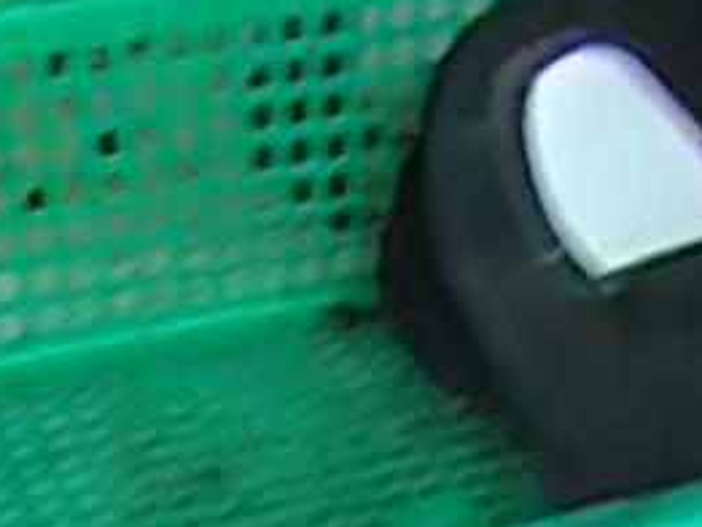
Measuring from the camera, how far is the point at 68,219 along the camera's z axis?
2.367 ft

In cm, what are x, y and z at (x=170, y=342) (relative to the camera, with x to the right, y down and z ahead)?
(-6.9, 3.0, 73.6)

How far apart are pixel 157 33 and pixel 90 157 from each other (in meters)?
0.052

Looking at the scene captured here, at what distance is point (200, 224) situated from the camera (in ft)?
2.437

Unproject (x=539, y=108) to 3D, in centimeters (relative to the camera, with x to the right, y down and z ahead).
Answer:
(6.9, -5.7, 71.0)

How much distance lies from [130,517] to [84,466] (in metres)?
0.037

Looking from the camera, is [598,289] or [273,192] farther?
[273,192]

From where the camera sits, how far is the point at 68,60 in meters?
0.697

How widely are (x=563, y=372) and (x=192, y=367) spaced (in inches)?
5.58

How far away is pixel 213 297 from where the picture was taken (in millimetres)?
761

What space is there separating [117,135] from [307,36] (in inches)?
3.21

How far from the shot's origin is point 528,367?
680 mm

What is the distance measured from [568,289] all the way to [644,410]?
53 mm

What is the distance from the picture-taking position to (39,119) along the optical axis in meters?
0.699

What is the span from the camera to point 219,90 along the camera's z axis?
72.7cm

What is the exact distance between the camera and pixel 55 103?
2.297 feet

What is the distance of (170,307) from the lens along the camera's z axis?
0.751m

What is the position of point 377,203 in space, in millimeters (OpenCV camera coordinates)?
(11, -24, 767)

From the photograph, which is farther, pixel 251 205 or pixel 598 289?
pixel 251 205

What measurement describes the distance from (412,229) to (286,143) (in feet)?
0.202
